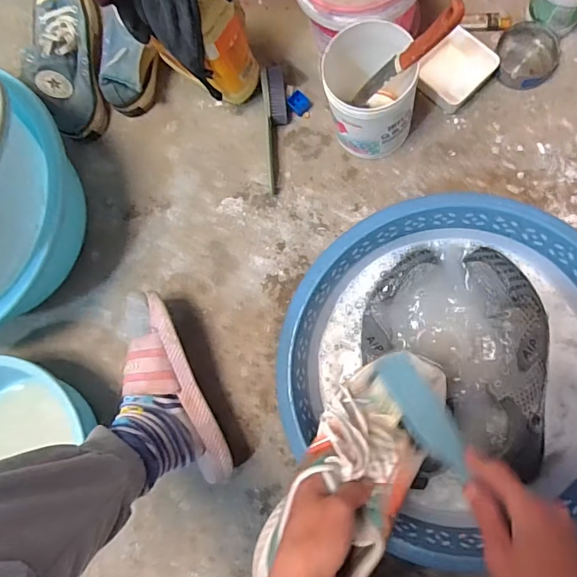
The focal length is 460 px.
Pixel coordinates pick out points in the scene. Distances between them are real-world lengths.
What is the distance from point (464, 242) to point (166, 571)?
56.2 cm

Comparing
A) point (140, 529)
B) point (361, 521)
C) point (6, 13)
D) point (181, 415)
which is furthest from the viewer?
point (6, 13)

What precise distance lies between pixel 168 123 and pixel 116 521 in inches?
20.54

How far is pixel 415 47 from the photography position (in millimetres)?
488

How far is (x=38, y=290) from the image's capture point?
605 mm

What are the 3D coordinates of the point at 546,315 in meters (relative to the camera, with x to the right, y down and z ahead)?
(0.283, 0.030, 0.491)

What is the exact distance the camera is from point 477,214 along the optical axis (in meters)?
0.473

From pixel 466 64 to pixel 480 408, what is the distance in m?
0.445

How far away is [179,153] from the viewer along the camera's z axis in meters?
0.679

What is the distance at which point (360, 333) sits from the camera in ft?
1.746

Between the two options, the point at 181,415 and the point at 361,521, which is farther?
the point at 181,415

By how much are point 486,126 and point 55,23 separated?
64.9 centimetres

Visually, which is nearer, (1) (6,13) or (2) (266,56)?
(2) (266,56)

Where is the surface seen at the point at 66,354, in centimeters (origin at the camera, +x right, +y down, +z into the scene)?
(-31.4, 9.5, 68.2)

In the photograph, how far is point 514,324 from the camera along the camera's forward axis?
49.3 cm

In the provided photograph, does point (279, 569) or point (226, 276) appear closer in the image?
point (279, 569)

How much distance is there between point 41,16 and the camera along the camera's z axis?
0.722m

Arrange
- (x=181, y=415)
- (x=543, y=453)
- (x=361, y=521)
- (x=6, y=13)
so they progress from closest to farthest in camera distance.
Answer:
(x=361, y=521) < (x=543, y=453) < (x=181, y=415) < (x=6, y=13)

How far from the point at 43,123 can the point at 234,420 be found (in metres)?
0.432

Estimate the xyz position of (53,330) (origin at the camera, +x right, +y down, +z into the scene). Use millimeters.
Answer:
(-334, 59, 687)

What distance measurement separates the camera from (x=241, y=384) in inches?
24.10

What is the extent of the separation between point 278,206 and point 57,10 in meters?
0.457

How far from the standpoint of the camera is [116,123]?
0.702 metres
